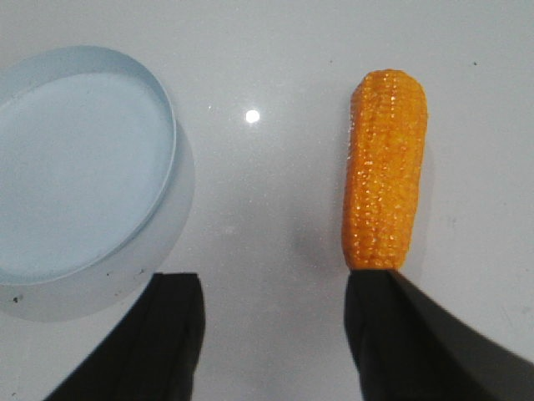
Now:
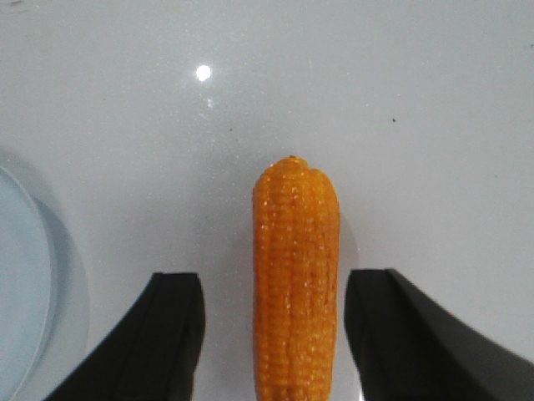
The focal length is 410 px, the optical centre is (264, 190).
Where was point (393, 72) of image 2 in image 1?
[476, 26]
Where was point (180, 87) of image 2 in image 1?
[291, 26]
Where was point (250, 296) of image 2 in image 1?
[335, 188]
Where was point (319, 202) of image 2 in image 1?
[413, 95]
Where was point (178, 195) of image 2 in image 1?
[281, 106]
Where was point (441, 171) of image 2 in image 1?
[515, 103]
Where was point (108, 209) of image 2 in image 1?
[221, 111]
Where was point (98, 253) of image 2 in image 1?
[208, 144]
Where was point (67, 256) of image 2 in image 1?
[182, 144]
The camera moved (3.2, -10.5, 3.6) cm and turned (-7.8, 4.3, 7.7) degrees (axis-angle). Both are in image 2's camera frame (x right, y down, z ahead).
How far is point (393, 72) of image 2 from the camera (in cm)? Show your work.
In image 1: (476, 26)
Lens distortion: small
Corrected for the turn = (476, 26) rotated by (7.8, -4.3, -7.7) degrees = (424, -62)
Shift in y = -62 - 72 = -134 px
Pixels from centre = -62 - 190 = -252 px
Depth = (focal length * move down - pixels from centre * move ahead) / shift = (410 * (-10.5) - (-252) * 3.6) / (-134) = (-4305 - (-907.2)) / (-134) = -3397.8 / (-134) = 25.4 cm
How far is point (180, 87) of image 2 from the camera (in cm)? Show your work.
In image 1: (291, 26)
Lens distortion: small
Corrected for the turn = (291, 26) rotated by (7.8, -4.3, -7.7) degrees = (233, -43)
Shift in y = -43 - 87 = -130 px
Pixels from centre = -43 - 190 = -233 px
Depth = (focal length * move down - pixels from centre * move ahead) / shift = (410 * (-10.5) - (-233) * 3.6) / (-130) = (-4305 - (-838.8)) / (-130) = -3466.2 / (-130) = 26.7 cm
